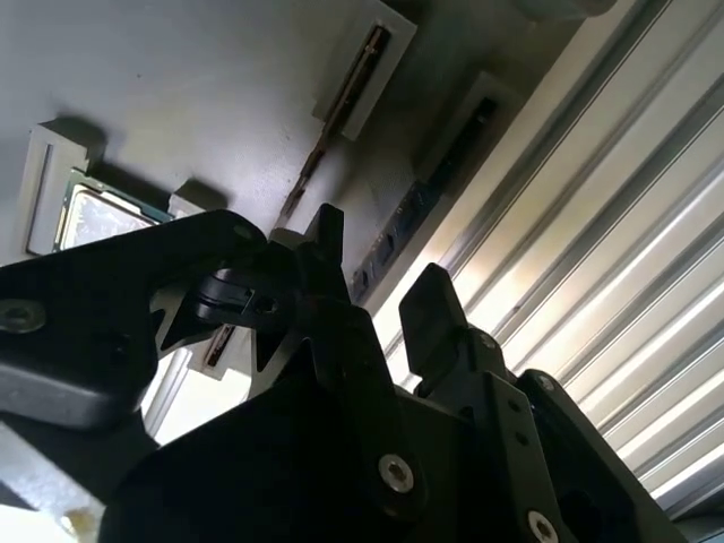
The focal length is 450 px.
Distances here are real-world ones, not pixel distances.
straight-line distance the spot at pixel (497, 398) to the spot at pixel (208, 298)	6.6cm.
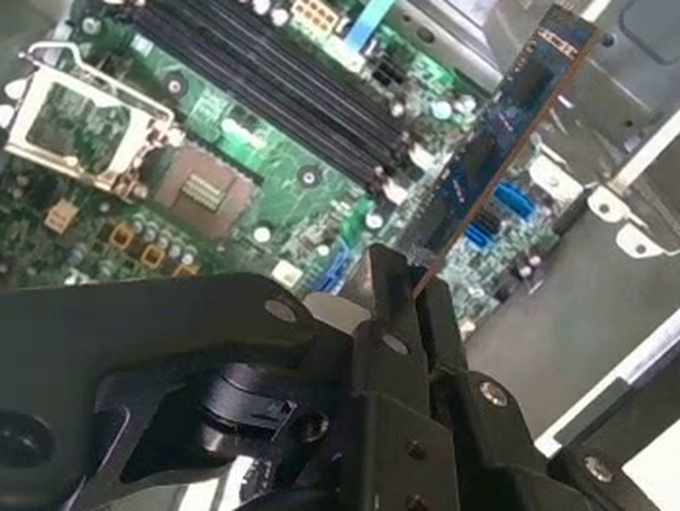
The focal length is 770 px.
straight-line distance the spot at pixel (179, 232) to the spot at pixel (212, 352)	31.1cm.
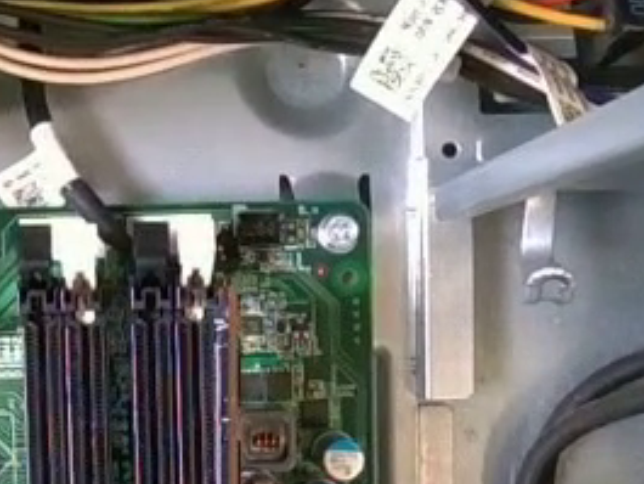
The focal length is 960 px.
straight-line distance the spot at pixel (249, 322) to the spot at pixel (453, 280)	4.3cm.
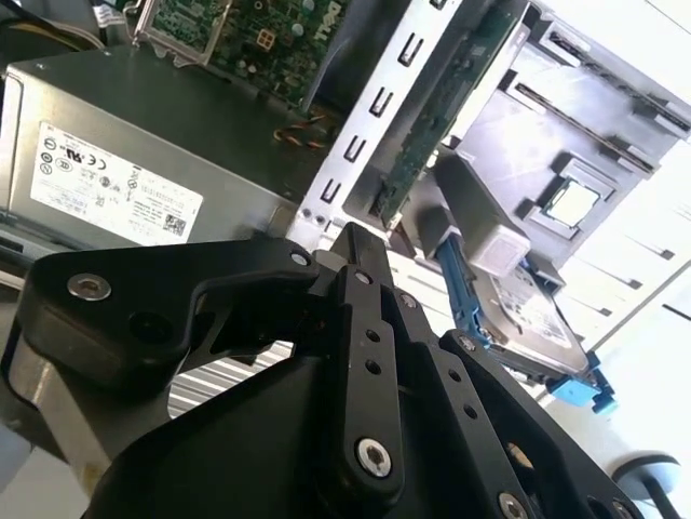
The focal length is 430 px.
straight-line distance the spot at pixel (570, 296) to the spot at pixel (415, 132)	25.4cm.
